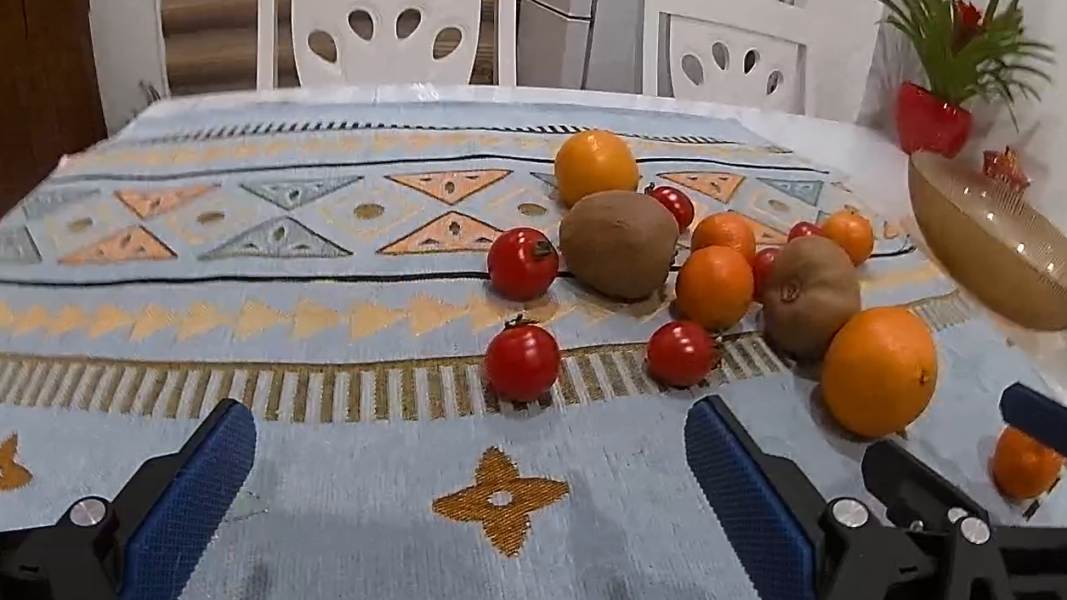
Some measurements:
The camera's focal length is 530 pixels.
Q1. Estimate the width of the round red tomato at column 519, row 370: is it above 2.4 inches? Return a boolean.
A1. False

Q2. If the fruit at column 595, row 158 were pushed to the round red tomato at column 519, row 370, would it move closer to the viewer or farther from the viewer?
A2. Closer.

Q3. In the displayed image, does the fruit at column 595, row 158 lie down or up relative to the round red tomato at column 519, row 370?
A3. Up.

